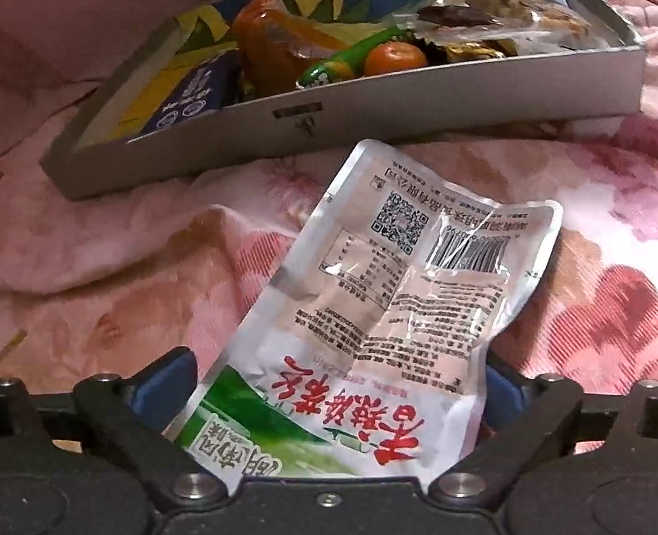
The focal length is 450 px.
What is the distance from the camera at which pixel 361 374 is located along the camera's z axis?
0.440 feet

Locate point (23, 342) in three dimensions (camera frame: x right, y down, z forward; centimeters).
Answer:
(-16.3, 4.2, 20.1)

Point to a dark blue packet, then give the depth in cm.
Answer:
(192,93), 21.9 cm

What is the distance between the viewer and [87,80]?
0.40 meters

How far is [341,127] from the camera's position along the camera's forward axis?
0.676 ft

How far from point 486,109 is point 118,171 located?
0.671ft

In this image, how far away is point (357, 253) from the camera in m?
0.15

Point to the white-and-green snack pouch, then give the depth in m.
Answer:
[384,312], 0.150 m

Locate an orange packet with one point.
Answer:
(281, 45)

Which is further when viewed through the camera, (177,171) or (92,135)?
(92,135)

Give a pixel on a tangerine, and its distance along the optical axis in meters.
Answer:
[394,59], 0.211 meters

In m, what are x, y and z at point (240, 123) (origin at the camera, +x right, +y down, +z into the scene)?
(-0.043, -0.070, 0.209)

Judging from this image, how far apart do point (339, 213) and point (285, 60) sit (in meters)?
0.13

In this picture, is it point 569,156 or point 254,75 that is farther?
point 254,75

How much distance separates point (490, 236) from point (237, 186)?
0.394ft

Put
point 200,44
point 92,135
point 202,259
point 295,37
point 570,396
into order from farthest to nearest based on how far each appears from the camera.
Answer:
1. point 200,44
2. point 92,135
3. point 295,37
4. point 202,259
5. point 570,396

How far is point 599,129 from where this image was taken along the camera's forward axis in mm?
183

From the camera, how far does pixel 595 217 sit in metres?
0.16

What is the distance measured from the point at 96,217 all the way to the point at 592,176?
0.27 metres

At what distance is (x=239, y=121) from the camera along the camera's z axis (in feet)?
0.68

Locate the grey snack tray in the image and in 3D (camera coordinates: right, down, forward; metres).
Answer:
[384, 112], at (0.025, -0.070, 0.196)

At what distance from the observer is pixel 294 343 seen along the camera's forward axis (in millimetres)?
140
